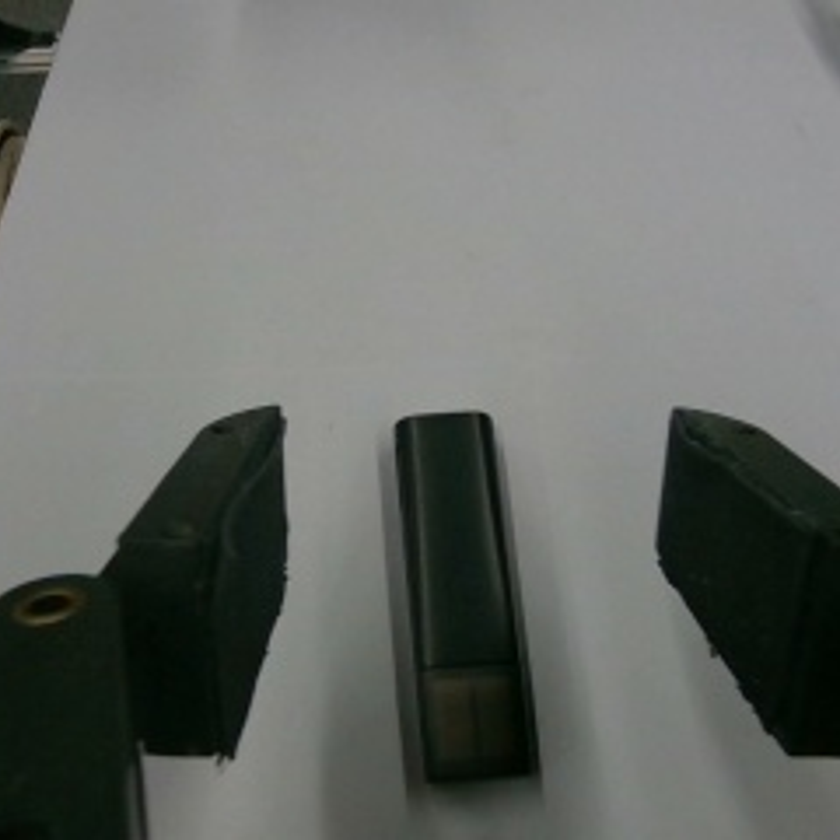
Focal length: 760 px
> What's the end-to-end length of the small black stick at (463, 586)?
6cm.
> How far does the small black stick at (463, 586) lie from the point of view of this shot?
12cm.
